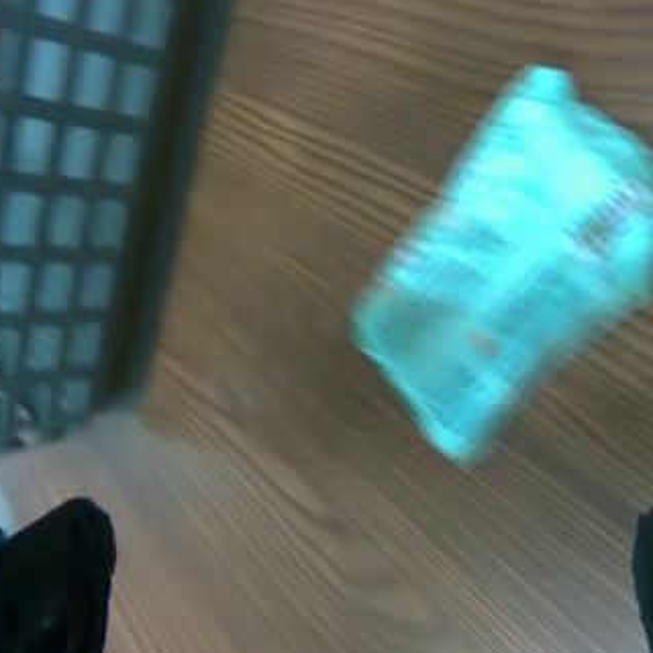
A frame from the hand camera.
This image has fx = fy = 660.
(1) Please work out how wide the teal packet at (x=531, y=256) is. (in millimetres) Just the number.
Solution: 73
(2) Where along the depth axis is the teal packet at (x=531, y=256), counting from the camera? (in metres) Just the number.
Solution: 0.220
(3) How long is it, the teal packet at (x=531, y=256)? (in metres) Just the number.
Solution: 0.117
